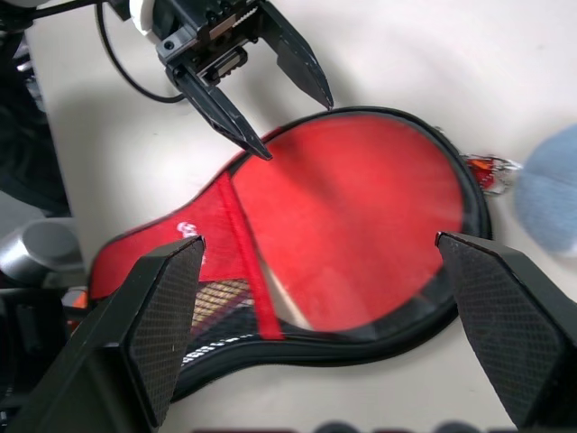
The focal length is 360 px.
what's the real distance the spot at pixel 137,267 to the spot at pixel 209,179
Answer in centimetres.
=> approximately 22.6 centimetres
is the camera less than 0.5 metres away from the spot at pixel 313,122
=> yep
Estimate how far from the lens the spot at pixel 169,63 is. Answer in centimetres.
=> approximately 19.9 centimetres
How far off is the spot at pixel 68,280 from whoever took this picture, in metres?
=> approximately 0.454 metres
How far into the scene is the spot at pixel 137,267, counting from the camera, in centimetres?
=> approximately 7.5 centimetres
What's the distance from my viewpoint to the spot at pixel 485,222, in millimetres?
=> approximately 223 millimetres
